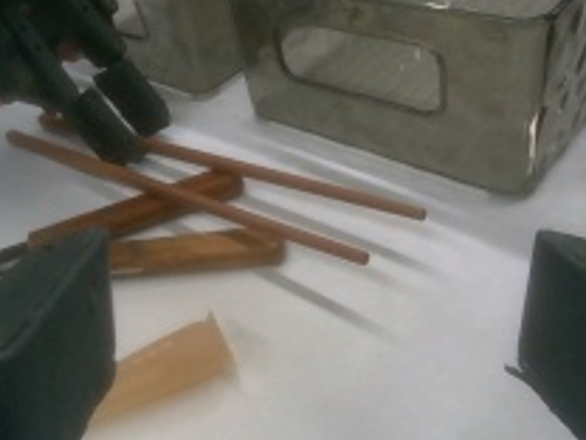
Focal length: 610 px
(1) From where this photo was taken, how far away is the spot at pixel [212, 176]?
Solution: Close to 276 millimetres.
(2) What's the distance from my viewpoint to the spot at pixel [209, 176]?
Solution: 276 millimetres, roughly.
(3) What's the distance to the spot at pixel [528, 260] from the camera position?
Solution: Maybe 224 millimetres.
